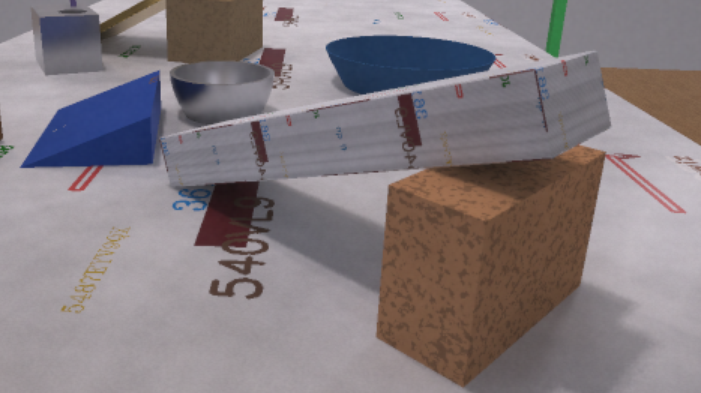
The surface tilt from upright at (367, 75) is 29°.
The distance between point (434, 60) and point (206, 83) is 218 millimeters.
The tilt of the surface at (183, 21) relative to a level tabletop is 90°.
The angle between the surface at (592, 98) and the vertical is 21°.
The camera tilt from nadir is 66°.
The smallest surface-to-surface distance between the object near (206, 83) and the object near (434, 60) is 66 millimeters.
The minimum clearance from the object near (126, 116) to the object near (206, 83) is 7 millimeters.
